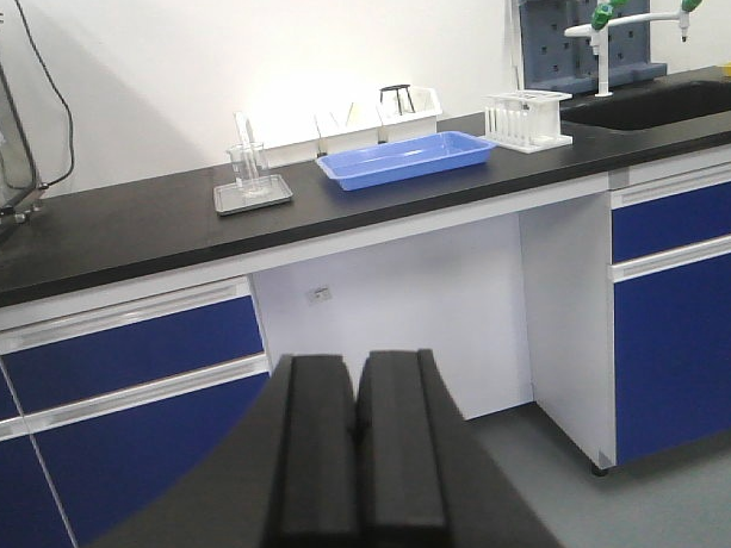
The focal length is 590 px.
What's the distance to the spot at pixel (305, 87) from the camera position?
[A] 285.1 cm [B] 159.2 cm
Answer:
B
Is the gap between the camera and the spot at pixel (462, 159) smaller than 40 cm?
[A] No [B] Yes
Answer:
A
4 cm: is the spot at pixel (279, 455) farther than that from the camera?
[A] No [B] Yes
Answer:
B
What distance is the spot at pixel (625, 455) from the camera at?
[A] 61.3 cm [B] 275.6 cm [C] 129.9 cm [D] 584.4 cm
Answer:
C
